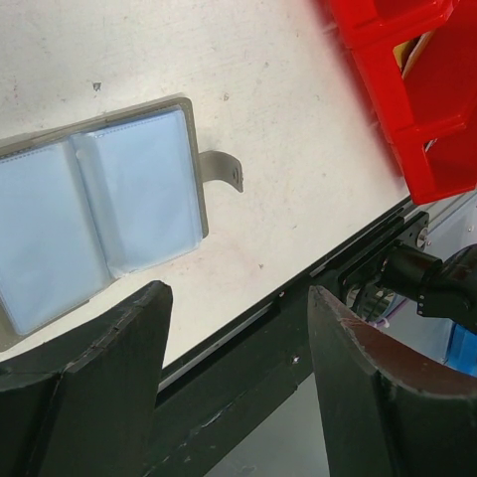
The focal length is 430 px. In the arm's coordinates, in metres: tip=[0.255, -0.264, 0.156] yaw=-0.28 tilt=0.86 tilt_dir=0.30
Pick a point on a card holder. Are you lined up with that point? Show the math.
Card holder: pixel (60, 213)
Where the gripper would land if lowered straight down: (72, 195)
Error right in the picture ≈ -0.008 m
Error up in the picture ≈ -0.009 m
Picture right, in the arm's axes = (cos(yaw), sin(yaw)) = (cos(-0.28), sin(-0.28)) = (0.961, -0.276)
Picture up, in the arm's axes = (-sin(yaw), cos(yaw)) = (0.276, 0.961)
Move = error right × picture right + error up × picture up = -0.008 × (0.961, -0.276) + (-0.009) × (0.276, 0.961) = (-0.010, -0.006) m
Target = tip + move = (0.255, -0.264) + (-0.010, -0.006) = (0.245, -0.270) m
Distance to move = √((-0.010)² + (-0.006)²) = 0.012 m
Lined up (within 0.02 m)? 0.012 < 0.02, so yes
